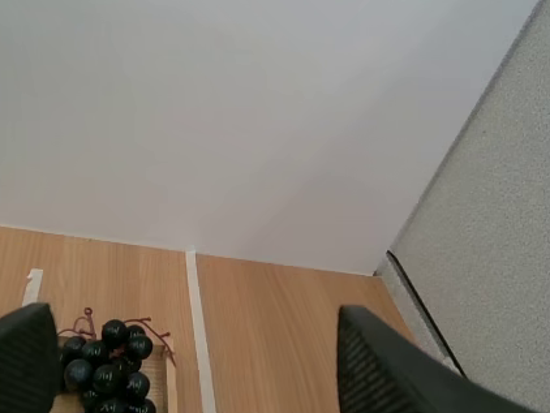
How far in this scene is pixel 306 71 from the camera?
0.500m

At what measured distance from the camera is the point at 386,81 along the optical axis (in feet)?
1.732

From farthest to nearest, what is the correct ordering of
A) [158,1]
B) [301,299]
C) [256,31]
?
[301,299] > [256,31] > [158,1]

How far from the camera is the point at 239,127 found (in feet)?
1.712

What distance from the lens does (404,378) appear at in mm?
79

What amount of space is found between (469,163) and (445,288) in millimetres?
145

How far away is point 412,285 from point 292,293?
0.509ft

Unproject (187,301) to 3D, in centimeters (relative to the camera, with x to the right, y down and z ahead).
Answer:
(-9.4, 10.1, 53.8)

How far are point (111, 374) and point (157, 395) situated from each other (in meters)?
0.074

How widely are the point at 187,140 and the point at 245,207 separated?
0.372 feet

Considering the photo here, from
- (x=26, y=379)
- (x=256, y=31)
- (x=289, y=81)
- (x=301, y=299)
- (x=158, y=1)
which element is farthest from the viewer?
(x=301, y=299)

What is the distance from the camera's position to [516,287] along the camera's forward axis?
1.652 feet

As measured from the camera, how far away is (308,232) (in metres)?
0.630

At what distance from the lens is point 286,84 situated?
50.4 cm

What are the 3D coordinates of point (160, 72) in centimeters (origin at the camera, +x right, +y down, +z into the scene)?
(-10.8, -12.7, 46.8)

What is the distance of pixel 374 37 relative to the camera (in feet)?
1.626

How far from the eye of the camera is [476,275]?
552 millimetres

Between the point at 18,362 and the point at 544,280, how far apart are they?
0.486m

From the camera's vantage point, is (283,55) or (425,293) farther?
(425,293)

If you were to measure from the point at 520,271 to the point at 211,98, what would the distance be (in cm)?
34.7

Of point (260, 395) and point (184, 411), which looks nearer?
point (184, 411)

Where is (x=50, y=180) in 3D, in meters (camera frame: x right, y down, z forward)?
(-0.232, -0.027, 0.510)

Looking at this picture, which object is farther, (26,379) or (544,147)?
(544,147)
